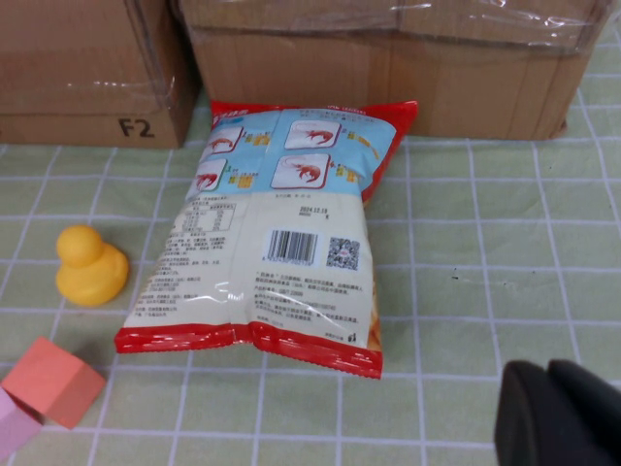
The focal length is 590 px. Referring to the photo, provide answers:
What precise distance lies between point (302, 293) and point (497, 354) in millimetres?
132

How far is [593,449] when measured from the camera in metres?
0.084

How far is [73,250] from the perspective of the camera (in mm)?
384

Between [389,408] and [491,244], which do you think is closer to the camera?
[389,408]

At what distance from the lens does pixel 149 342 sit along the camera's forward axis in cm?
35.5

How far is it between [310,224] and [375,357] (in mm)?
86

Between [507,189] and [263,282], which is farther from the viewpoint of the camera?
[507,189]

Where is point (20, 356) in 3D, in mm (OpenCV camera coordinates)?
(-186, 72, 384)

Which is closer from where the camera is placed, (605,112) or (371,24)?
(371,24)

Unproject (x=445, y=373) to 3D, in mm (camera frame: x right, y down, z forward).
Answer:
(84, 78, 362)

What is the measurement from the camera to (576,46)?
377mm

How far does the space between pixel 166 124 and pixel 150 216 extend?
0.244 feet

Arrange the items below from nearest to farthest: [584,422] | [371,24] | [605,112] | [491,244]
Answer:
[584,422]
[371,24]
[491,244]
[605,112]

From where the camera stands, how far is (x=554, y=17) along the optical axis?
1.191ft

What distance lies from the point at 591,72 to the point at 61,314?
1.537 ft

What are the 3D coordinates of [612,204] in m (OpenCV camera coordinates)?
(0.220, -0.030, 0.429)

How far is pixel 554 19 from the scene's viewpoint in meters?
0.363

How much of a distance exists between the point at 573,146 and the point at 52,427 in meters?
0.420

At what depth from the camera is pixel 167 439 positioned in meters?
0.348

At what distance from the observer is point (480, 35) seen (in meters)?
0.380

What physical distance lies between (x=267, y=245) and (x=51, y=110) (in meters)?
0.230

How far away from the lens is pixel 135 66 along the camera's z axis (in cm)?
41.5

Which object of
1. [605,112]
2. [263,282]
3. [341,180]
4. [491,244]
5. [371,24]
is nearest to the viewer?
[263,282]
